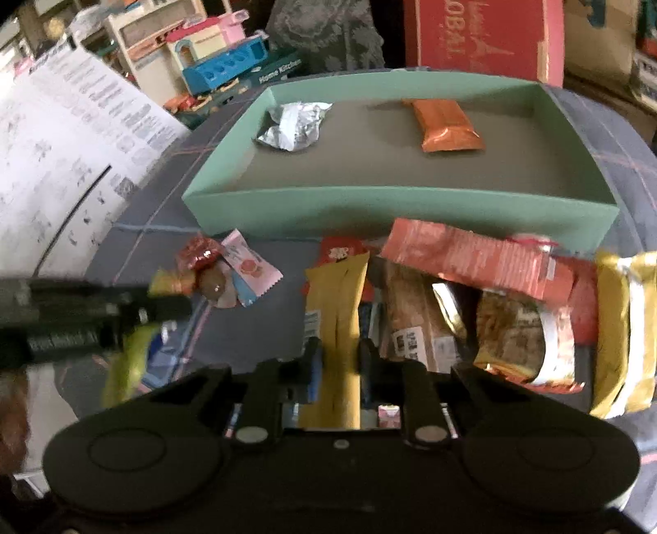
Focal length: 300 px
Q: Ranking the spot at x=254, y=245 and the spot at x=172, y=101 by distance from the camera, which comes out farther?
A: spot at x=172, y=101
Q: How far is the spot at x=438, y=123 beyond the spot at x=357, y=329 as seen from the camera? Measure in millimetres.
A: 154
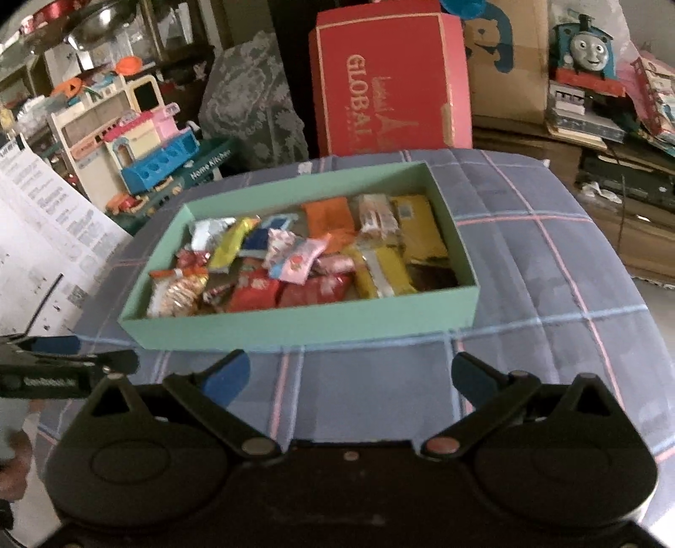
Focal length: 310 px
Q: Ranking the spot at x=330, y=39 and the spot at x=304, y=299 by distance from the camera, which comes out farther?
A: spot at x=330, y=39
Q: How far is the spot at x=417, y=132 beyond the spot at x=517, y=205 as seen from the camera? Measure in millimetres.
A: 197
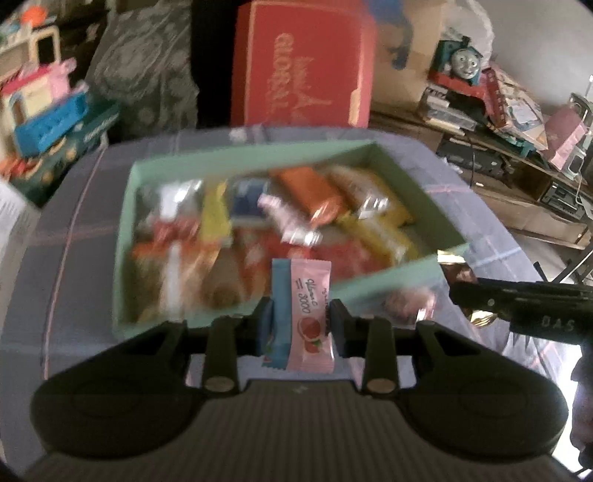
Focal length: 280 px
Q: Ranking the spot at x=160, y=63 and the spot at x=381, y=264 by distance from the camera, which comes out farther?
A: spot at x=160, y=63
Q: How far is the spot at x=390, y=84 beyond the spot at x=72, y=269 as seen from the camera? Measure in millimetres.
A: 421
